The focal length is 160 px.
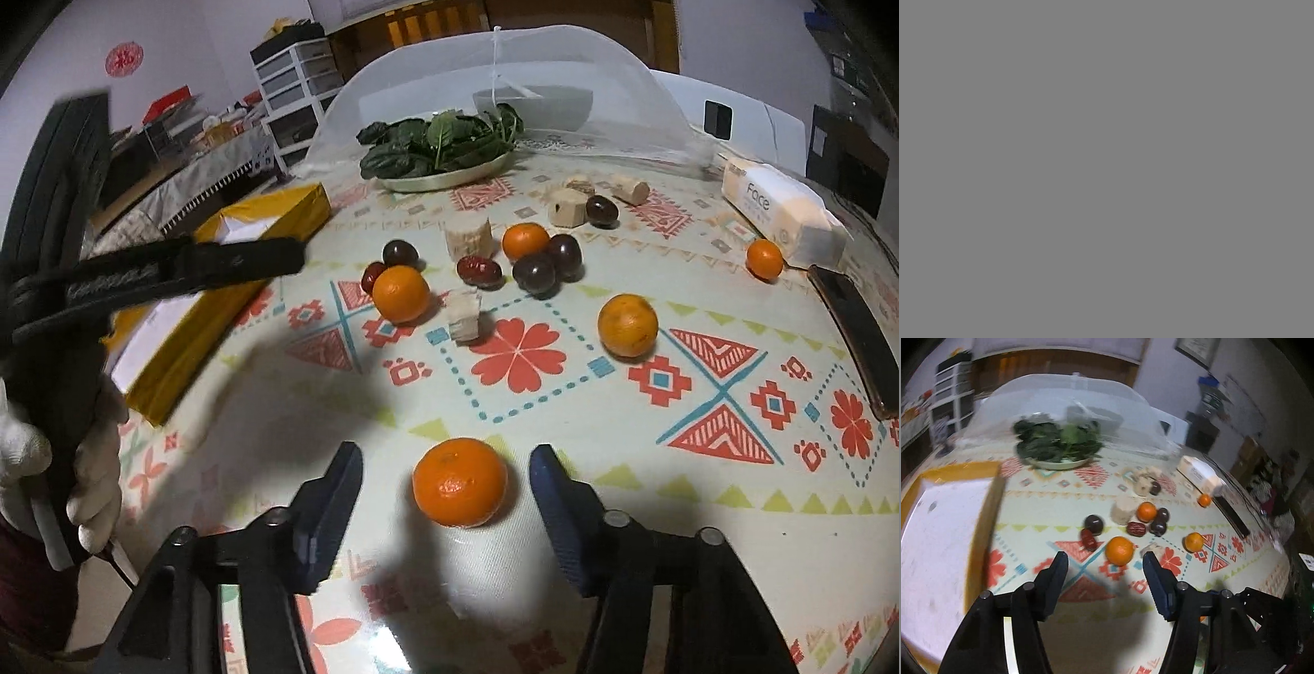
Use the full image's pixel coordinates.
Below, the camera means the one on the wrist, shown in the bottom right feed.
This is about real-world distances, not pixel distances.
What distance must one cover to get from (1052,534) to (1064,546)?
0.024 meters

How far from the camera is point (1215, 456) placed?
180.2 cm

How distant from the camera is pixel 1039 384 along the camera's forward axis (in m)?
0.344

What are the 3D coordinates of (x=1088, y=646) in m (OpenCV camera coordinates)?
(-0.018, 0.135, 0.119)

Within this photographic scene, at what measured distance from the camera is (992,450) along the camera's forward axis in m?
0.305

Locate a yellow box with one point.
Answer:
(947, 519)

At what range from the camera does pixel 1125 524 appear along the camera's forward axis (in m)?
0.244

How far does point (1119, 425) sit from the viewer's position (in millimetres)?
405

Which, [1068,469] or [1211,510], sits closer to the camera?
[1068,469]

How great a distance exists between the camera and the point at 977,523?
0.134 metres

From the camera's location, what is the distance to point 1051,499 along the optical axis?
24.3 cm

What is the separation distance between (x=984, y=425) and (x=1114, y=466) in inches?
16.27

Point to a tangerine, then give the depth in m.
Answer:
[1119, 550], 0.177 m

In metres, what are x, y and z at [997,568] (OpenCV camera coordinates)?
(-0.129, 0.065, 0.147)

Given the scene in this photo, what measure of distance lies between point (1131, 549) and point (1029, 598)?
5.34 inches

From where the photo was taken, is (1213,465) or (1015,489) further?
(1213,465)

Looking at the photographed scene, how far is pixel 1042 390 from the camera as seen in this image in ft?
1.199

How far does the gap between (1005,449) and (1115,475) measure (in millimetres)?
282

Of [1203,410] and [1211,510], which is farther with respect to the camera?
[1203,410]
